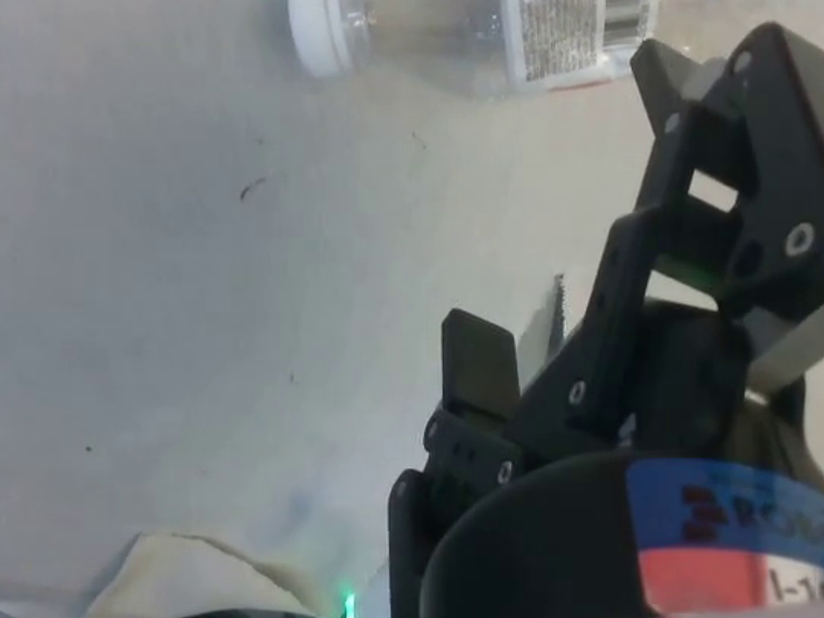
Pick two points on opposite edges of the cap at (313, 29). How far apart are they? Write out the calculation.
Actual span ≈ 1.8 cm
Opposite edges: (293, 33), (344, 24)
Span in the image = √((344 - 293)² + (33 - 24)²) = 52 px
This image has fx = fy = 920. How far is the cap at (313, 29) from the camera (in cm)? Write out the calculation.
Depth = focal length · actual span / span in the image = 920 · 1.8 / 52 = 31.8 cm
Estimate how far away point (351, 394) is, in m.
0.52
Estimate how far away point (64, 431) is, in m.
0.53
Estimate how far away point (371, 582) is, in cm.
58.7
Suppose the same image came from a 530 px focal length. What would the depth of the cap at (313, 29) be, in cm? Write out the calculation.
Depth = focal length · actual span / span in the image = 530 · 1.8 / 52 = 18.3 cm
